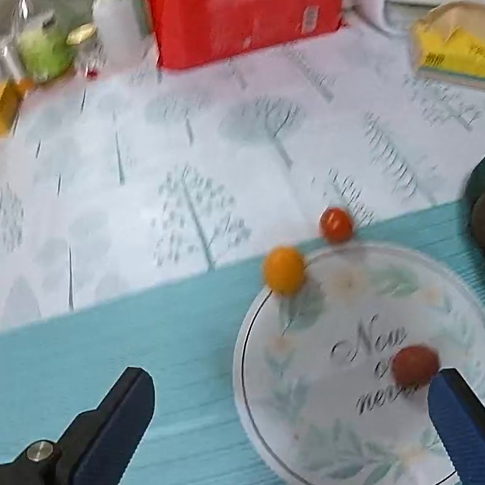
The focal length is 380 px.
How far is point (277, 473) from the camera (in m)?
0.223
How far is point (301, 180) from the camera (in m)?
0.348
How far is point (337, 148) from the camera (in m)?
0.369
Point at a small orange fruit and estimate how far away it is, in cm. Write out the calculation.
Position in the image: (283, 268)
Edge pixels: (284, 246), (284, 295)
Apparent size = 295 - 246 = 49 px
Actual size ≈ 3.5 cm
Distance from the camera = focal length · actual size / apparent size = 380 · 3.5 / 49 = 27.1 cm
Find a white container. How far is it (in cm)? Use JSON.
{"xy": [114, 15], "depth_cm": 40.9}
